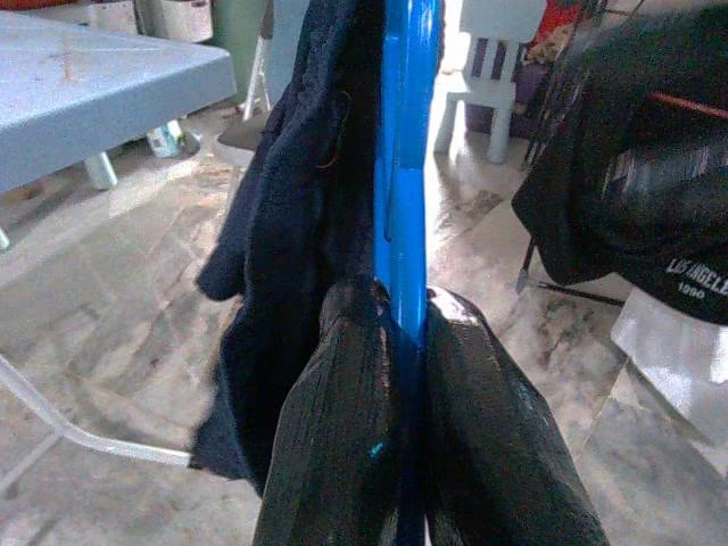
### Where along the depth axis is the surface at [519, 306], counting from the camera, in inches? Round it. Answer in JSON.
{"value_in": 50}

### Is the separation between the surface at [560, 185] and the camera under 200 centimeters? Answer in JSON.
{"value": true}

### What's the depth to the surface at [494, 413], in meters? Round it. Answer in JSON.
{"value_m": 0.06}

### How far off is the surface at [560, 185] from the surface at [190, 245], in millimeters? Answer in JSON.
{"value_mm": 1008}

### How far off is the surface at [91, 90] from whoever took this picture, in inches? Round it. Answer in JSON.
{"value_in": 14}

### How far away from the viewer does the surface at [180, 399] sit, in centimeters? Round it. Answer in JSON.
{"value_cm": 94}

